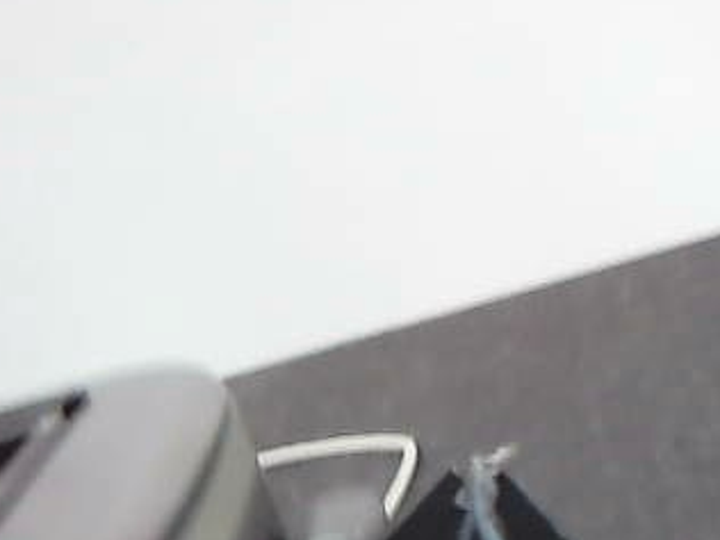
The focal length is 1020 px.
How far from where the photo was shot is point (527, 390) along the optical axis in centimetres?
64.4

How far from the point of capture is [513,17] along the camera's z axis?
2.392 feet

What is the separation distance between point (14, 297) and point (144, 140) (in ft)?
0.572

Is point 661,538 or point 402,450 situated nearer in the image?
point 661,538

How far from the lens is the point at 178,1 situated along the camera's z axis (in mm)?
750

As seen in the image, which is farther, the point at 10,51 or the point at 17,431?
the point at 10,51

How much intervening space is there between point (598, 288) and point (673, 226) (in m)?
0.082

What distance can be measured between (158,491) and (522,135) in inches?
21.56

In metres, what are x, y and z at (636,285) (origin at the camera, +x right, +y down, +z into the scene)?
(0.203, 0.012, 0.737)

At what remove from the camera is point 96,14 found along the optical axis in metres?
0.760

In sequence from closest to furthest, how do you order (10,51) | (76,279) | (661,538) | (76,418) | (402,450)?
1. (76,418)
2. (661,538)
3. (402,450)
4. (10,51)
5. (76,279)

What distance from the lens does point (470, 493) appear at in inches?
4.69

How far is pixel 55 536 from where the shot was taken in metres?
0.254

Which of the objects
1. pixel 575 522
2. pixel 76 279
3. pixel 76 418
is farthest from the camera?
pixel 76 279

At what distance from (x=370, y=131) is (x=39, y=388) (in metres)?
0.354

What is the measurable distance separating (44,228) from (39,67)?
12.5cm

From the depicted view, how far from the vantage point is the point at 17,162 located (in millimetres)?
811

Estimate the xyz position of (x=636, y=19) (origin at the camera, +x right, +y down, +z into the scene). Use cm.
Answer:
(19.7, -17.9, 71.9)

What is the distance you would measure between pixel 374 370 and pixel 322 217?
5.05 inches

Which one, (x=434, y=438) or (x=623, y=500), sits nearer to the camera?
(x=623, y=500)

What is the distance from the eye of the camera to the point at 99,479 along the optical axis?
0.275 meters

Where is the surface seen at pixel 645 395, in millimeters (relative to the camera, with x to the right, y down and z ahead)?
(166, 73, 584)

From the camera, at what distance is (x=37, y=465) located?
0.296m
